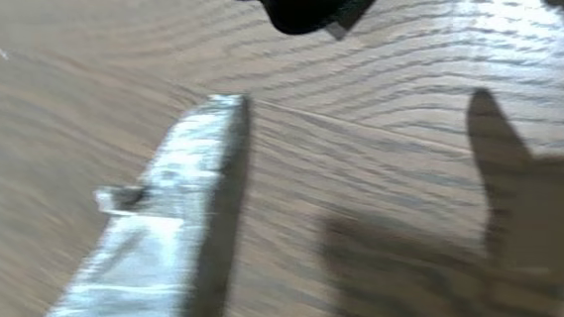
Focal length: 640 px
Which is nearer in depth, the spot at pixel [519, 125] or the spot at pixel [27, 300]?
The spot at pixel [519, 125] sits closer.
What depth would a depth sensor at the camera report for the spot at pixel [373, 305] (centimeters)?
Estimated at 34.5 cm.
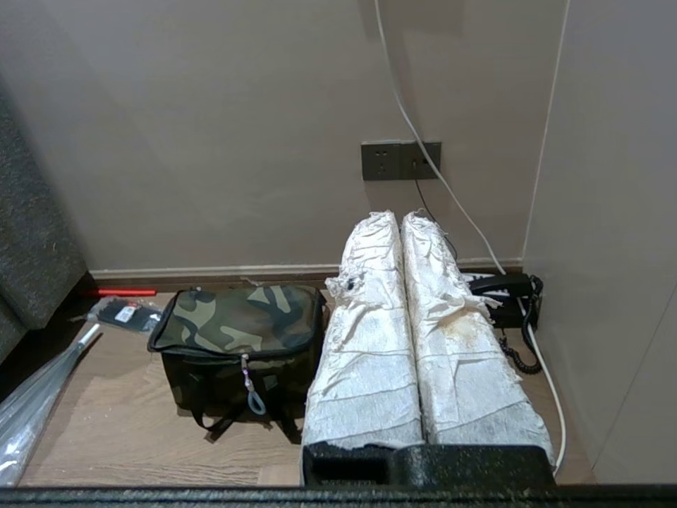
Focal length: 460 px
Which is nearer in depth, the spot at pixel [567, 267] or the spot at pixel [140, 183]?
The spot at pixel [567, 267] sits closer.
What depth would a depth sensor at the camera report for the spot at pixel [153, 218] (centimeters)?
Estimated at 113.9 cm.
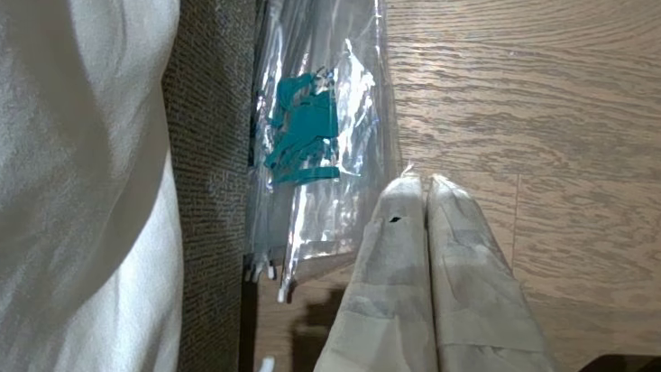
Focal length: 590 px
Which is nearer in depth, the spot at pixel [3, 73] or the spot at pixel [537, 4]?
The spot at pixel [3, 73] sits closer.
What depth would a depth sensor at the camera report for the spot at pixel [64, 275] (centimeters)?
Estimated at 21.2 cm.
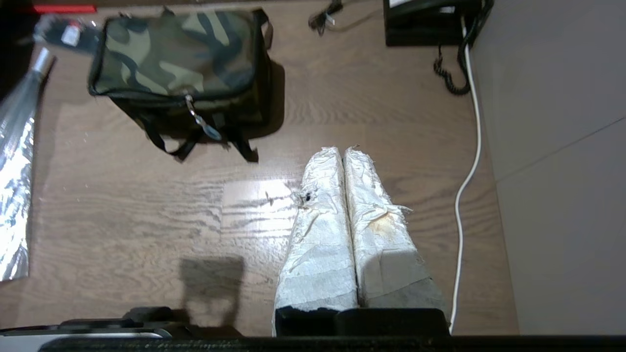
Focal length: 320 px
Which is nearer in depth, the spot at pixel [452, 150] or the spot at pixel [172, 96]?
The spot at pixel [172, 96] sits closer.
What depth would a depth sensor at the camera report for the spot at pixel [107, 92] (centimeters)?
Estimated at 56.5 cm.
